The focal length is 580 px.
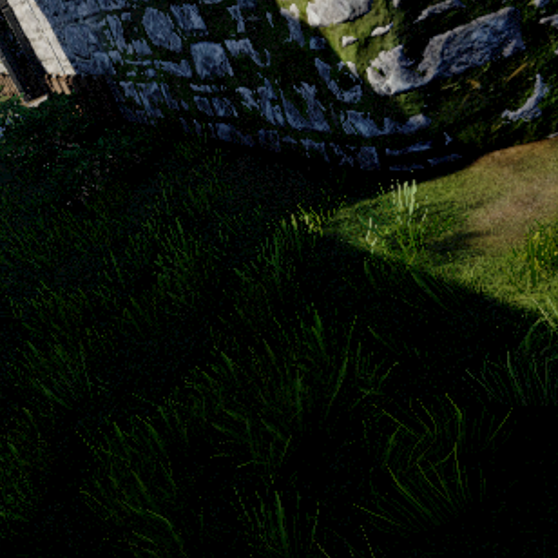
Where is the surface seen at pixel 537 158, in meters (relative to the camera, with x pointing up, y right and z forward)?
(1.11, 2.36, 6.17)

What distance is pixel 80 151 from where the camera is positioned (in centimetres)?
977

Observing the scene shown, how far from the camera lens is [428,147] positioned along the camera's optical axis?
661 centimetres

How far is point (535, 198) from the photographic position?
5.63m

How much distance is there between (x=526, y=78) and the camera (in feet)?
20.0

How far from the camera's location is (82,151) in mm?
9762

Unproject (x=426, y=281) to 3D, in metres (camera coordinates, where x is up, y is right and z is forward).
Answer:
(-0.05, 1.16, 5.13)

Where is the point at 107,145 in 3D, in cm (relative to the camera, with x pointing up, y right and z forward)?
(222, -293, 956)

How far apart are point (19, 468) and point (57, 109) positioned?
9.78 m

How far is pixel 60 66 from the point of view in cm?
1537

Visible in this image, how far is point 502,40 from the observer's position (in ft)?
19.5

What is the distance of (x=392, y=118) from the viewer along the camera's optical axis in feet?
21.5

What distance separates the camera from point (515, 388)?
3.86 metres
